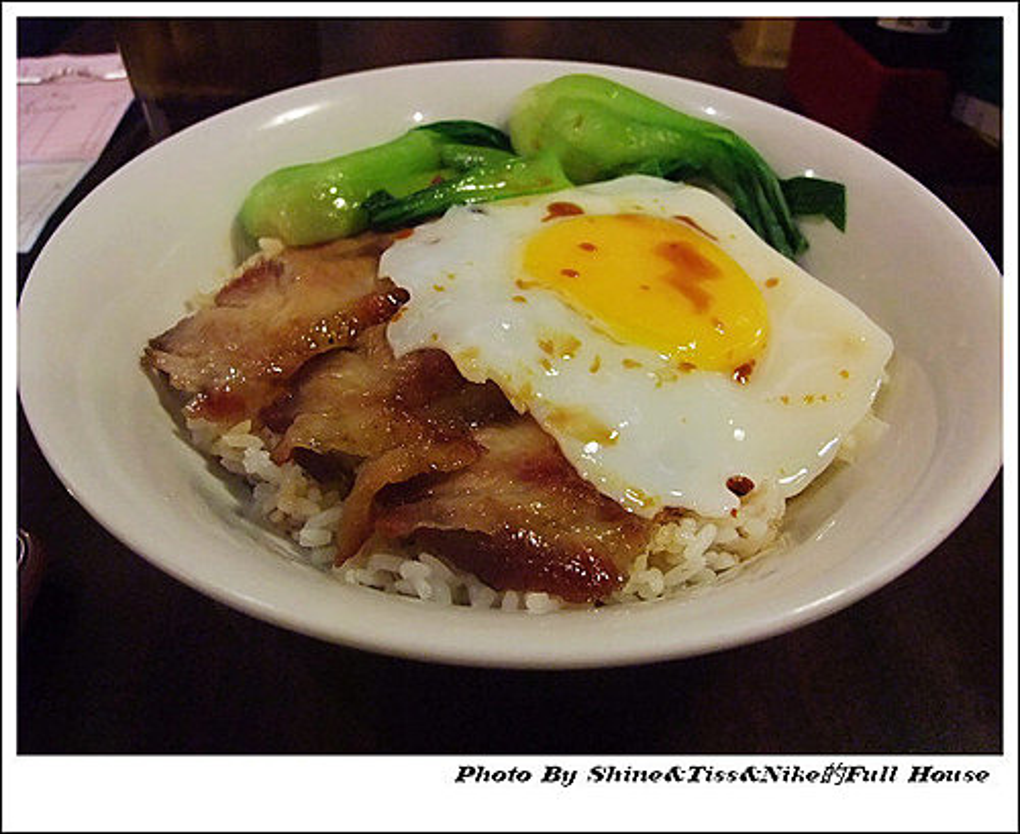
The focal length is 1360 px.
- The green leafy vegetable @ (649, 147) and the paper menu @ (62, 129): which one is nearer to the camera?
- The green leafy vegetable.
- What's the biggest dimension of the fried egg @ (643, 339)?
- ~4.2 inches.
